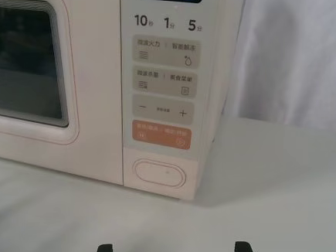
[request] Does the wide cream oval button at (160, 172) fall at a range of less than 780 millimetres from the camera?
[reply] yes
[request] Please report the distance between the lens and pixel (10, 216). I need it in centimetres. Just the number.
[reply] 30.2
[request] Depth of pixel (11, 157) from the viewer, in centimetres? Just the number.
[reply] 37.0
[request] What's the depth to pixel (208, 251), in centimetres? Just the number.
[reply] 28.2
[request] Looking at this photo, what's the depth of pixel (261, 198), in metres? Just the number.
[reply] 0.357
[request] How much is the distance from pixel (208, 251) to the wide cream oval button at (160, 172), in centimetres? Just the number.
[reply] 9.1
